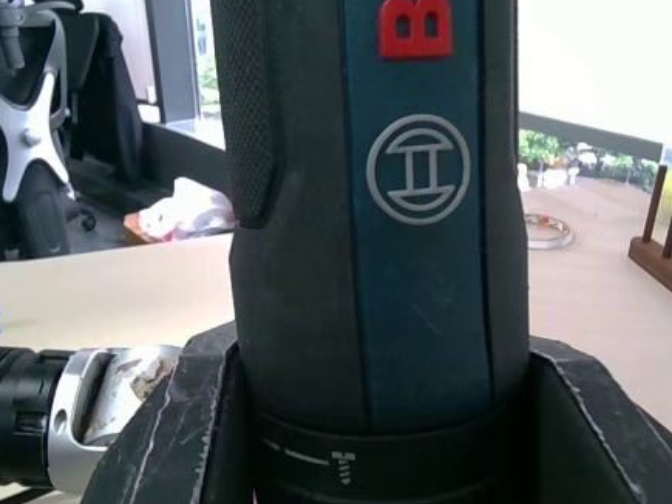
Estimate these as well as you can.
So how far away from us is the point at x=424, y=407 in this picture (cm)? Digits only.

6.9

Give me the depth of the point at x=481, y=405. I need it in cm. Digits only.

7.2

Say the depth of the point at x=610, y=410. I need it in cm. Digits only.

6.6

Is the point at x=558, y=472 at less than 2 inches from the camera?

no

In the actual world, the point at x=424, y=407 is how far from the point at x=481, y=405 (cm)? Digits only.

0.8

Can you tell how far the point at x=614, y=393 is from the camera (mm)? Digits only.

69

